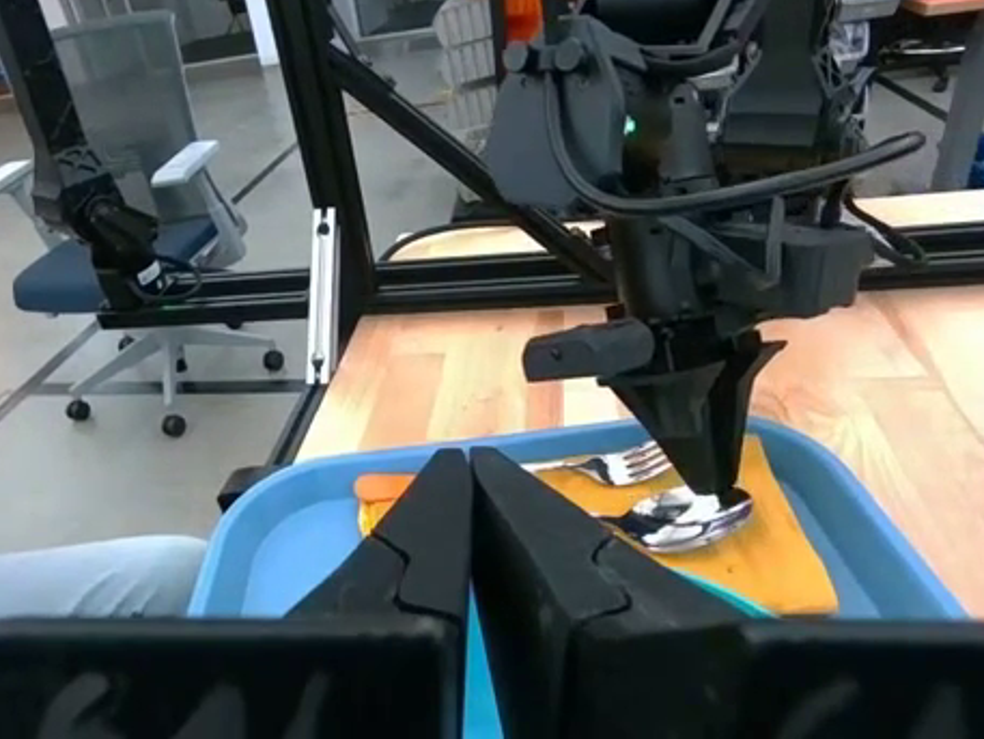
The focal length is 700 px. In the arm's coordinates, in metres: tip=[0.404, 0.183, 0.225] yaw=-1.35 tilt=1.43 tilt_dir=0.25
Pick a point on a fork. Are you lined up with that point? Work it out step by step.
Fork: pixel (619, 470)
Where the gripper would land, going straight down: below the picture
Offset right in the picture ≈ 0.080 m
Offset up in the picture ≈ 0.235 m
Picture right, in the arm's axes = (cos(yaw), sin(yaw)) = (cos(-1.35), sin(-1.35)) = (0.219, -0.976)
Picture up, in the arm's axes = (-sin(yaw), cos(yaw)) = (0.976, 0.219)
Move = offset right × picture right + offset up × picture up = 0.080 × (0.219, -0.976) + 0.235 × (0.976, 0.219) = (0.247, -0.027) m
Target = tip + move = (0.404, 0.183) + (0.247, -0.027) = (0.651, 0.156) m
Length of the move = √(0.247² + (-0.027)²) = 0.248 m
Lined up (within 0.02 m)? 0.248 ≥ 0.02, so no
